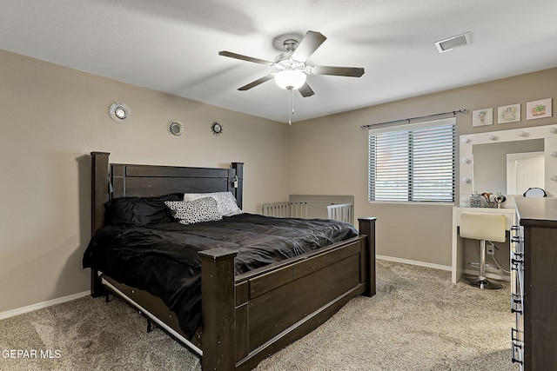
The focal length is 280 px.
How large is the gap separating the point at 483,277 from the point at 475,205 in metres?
0.81

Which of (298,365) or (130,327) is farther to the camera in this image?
(130,327)

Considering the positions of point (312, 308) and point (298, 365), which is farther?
point (312, 308)

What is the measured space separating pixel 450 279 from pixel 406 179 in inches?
57.1

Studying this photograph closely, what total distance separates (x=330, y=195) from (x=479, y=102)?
242cm

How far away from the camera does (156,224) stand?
297 centimetres

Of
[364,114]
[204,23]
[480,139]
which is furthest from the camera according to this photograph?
[364,114]

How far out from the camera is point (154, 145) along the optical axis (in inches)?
140

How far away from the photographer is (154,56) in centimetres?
265

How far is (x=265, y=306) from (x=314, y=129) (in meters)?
3.84

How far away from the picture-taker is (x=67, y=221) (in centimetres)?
287

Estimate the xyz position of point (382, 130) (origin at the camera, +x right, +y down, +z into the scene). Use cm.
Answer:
(157, -83, 427)

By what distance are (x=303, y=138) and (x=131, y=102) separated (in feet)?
9.60

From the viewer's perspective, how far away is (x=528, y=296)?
3.05ft

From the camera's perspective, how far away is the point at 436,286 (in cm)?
313

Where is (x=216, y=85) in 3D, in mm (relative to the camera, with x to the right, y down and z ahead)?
(-752, -1210, 3430)

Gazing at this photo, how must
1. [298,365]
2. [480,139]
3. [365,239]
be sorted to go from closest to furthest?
[298,365] < [365,239] < [480,139]

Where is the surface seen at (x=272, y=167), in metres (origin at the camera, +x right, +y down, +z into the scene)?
(-0.10, -0.34, 5.23)

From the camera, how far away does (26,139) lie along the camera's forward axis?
103 inches

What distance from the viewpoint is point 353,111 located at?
457 cm

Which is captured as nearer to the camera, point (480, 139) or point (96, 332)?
point (96, 332)

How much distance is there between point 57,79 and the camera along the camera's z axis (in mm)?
2807

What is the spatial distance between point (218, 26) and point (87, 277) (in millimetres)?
2832
